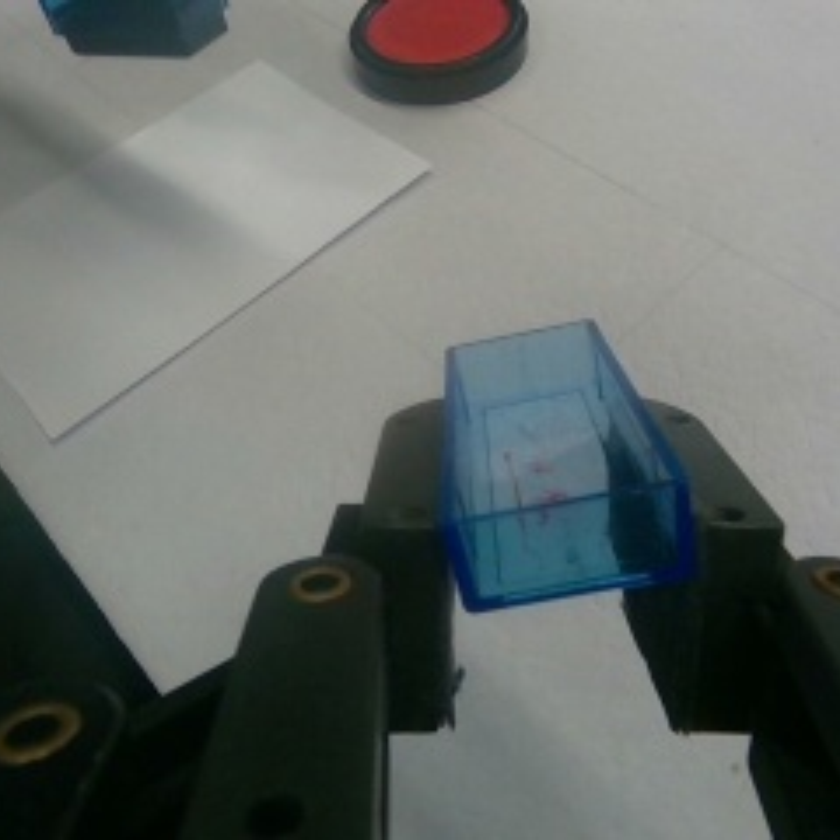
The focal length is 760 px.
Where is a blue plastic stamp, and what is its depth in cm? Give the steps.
Pixel: (565, 516)
Edge pixels: (446, 479), (668, 445)
Size in the image = √((668 − 446)² + (479 − 445)²) = 225 px
True size ≈ 2.4 cm
Distance from the camera = focal length × true size ÷ size in the image = 760 × 2.4 ÷ 225 = 8.1 cm
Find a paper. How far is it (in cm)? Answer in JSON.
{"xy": [106, 271], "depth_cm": 25.1}
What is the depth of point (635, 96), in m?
0.28
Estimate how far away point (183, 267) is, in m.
0.25
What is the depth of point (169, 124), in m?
0.29
